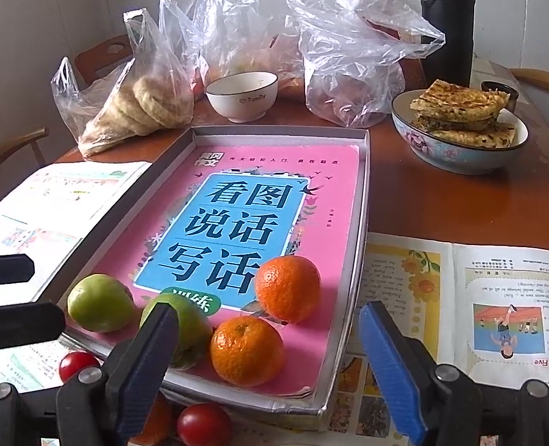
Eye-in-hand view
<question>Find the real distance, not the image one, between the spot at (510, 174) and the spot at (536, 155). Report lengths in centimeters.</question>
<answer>approximately 9.7 cm</answer>
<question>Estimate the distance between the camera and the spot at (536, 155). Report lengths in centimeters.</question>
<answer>approximately 36.1 cm</answer>
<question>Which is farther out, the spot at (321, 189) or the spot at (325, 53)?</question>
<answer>the spot at (325, 53)</answer>
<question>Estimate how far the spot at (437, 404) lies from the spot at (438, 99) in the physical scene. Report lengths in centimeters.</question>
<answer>approximately 36.6 cm</answer>
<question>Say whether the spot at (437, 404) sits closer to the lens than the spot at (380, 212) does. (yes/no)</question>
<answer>yes</answer>
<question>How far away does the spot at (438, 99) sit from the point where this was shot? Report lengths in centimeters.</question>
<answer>approximately 34.0 cm</answer>
